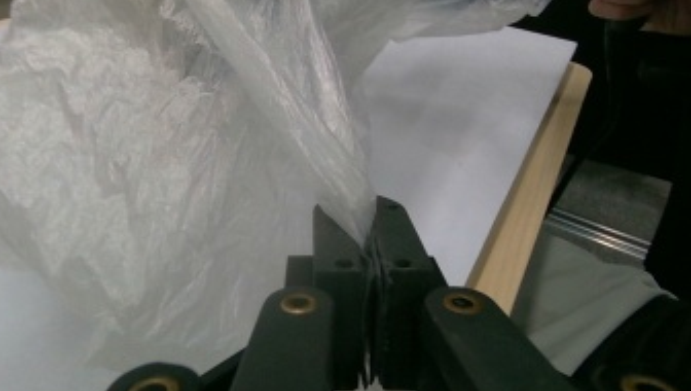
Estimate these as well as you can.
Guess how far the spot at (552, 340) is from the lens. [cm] 34.0 centimetres
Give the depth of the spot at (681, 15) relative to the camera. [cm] 36.4 centimetres
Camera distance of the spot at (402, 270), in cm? 7.9 centimetres
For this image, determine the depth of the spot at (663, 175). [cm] 150.2 centimetres
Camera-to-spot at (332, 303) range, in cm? 7.1 centimetres
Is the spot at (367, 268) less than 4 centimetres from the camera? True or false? false
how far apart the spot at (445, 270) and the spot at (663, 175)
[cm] 158.7 centimetres
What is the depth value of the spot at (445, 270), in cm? 24.5 centimetres
